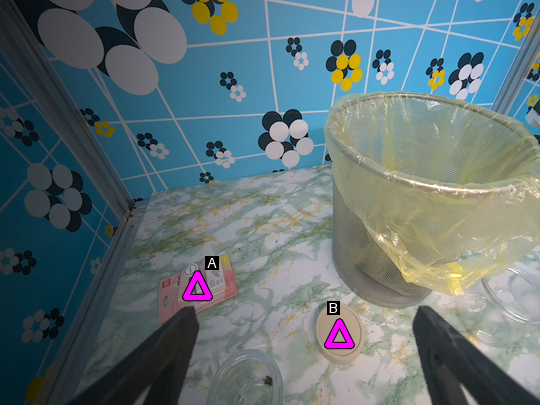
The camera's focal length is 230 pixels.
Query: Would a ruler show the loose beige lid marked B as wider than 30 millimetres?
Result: yes
